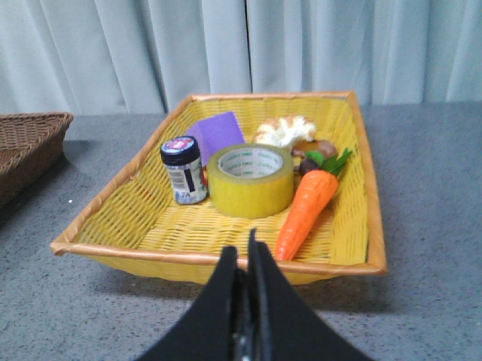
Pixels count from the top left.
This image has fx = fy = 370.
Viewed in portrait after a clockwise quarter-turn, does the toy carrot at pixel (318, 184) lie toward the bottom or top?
Bottom
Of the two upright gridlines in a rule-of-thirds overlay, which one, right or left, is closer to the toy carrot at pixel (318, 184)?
Right
